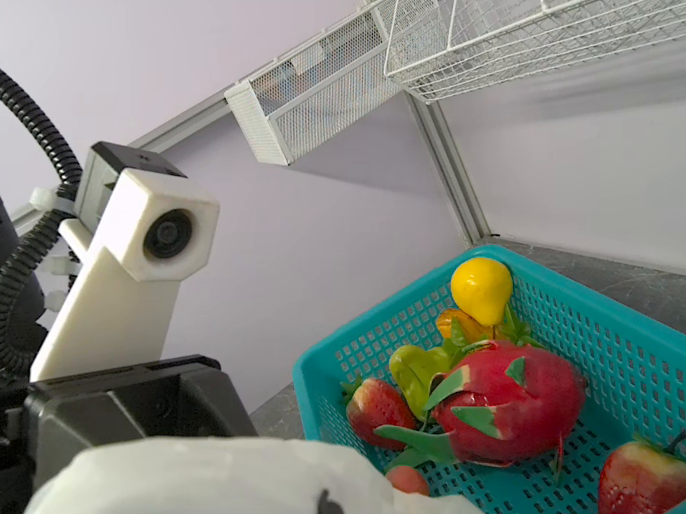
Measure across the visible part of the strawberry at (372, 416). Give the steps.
Real size ≈ 6.0 cm
Edge pixels: (352, 427), (405, 400)
Size in pixels = sqrt((405 - 352)^2 + (427 - 400)^2) = 59 px
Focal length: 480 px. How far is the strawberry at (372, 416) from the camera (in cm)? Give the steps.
Depth = focal length * real size / size in pixels = 480 * 6.0 / 59 = 48.8 cm
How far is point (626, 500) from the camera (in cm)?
31.3
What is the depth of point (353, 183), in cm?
77.9
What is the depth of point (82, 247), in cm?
16.3
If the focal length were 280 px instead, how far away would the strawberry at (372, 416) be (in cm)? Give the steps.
Depth = focal length * real size / size in pixels = 280 * 6.0 / 59 = 28.5 cm
